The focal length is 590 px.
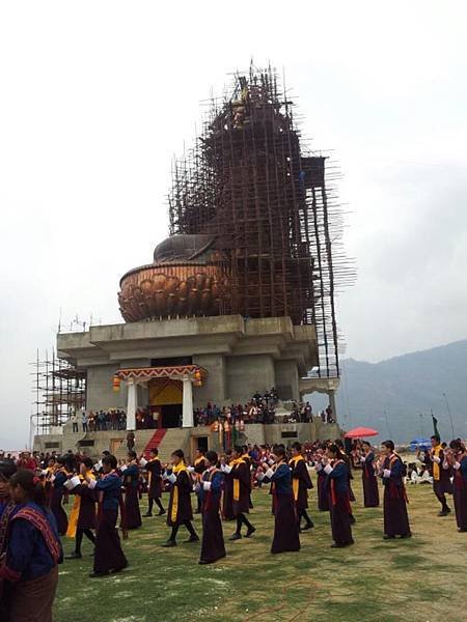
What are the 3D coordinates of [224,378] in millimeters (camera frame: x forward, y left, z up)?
(27047, 401, -3090)

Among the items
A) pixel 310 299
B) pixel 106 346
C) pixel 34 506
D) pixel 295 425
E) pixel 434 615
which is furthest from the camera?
pixel 310 299

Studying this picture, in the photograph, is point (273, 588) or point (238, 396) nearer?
point (273, 588)

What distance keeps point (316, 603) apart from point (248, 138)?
32.1 metres

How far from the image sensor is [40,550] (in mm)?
3762

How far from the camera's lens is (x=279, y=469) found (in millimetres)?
8266

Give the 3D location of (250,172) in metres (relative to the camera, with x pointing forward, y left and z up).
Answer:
(33.03, -0.95, 7.69)

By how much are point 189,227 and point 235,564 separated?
31.5m

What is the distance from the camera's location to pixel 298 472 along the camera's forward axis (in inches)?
372

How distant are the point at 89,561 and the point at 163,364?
63.8 feet

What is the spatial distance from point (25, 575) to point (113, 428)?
2197 centimetres

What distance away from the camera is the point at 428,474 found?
57.0 feet

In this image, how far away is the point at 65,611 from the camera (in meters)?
5.61

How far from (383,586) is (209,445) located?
1699 cm

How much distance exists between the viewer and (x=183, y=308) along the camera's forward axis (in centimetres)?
2892

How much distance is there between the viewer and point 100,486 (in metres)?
7.46

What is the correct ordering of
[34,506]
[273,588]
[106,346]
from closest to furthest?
1. [34,506]
2. [273,588]
3. [106,346]

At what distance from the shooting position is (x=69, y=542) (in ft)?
32.8

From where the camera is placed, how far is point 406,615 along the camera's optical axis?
4.88m

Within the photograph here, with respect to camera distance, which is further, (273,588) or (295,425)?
(295,425)

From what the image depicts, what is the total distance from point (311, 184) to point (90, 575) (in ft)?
106

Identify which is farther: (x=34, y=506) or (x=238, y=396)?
(x=238, y=396)

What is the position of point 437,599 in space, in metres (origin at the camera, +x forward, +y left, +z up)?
(5.28, -1.81, -2.56)
